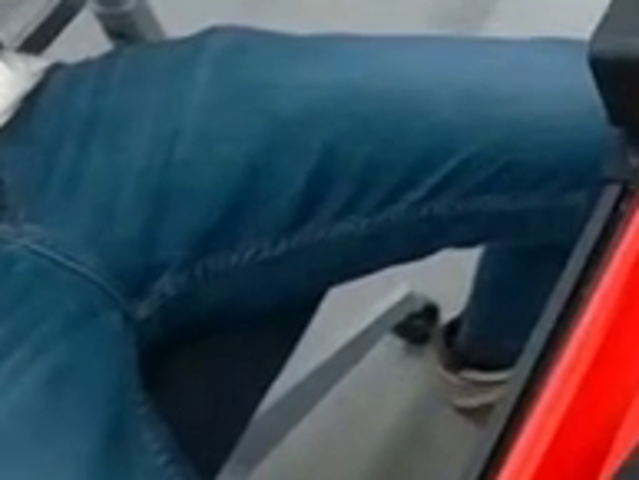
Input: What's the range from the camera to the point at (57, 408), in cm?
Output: 52.5 cm.
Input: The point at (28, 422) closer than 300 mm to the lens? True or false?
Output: False.
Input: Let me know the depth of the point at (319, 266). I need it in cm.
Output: 61.2 cm.
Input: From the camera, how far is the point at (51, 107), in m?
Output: 0.619 m.
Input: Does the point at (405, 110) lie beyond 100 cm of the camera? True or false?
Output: False.
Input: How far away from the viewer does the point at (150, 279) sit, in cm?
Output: 59.0 cm.
